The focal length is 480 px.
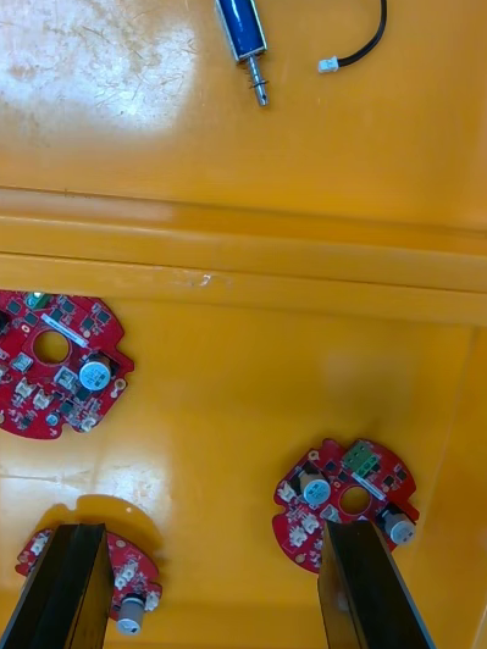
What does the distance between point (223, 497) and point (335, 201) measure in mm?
189

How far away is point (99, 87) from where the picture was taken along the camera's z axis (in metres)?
0.224

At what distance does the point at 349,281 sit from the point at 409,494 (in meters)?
0.176

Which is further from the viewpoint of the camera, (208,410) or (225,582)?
(225,582)

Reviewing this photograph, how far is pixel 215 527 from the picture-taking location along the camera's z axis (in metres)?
0.309

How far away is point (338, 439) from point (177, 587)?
0.494ft

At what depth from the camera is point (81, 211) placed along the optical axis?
0.204 metres

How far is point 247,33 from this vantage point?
21.0 centimetres

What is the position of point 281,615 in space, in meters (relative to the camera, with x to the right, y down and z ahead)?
(0.026, 0.201, 0.336)

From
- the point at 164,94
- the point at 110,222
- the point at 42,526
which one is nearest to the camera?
the point at 110,222

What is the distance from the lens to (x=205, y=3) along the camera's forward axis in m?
0.215

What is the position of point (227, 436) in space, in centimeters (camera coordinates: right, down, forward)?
(-1.0, 6.6, 28.8)

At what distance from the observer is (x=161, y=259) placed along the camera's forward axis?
18.9 cm

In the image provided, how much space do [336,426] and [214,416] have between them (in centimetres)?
7.3

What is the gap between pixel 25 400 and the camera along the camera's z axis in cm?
25.8

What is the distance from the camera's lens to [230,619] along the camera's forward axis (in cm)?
33.4

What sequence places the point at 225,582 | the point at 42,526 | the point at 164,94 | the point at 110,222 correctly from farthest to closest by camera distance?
the point at 225,582 → the point at 42,526 → the point at 164,94 → the point at 110,222

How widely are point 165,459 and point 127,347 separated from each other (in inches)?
2.96

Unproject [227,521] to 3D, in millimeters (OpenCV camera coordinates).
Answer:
(-10, 125, 308)

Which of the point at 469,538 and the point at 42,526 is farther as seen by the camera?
the point at 42,526

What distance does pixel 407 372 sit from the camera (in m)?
0.283

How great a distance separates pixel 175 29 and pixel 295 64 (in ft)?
0.194

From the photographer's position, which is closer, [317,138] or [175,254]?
[175,254]
